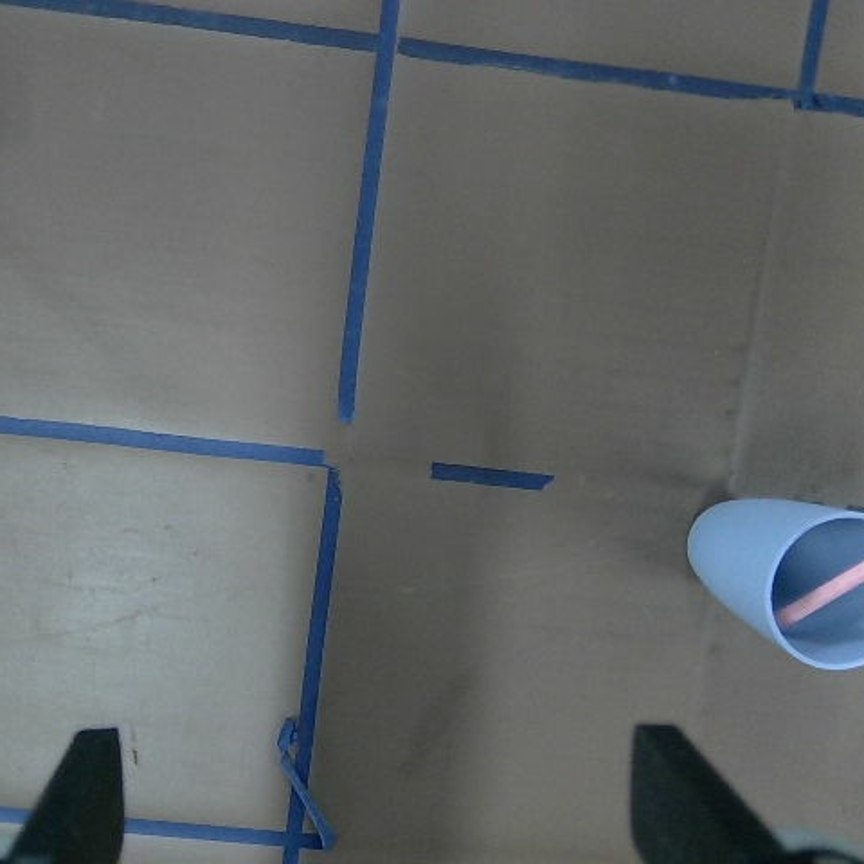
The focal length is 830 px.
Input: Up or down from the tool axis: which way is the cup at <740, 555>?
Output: Down.
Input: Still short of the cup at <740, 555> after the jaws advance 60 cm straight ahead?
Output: No.
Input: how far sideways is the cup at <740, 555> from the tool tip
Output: Right 20.9 cm.
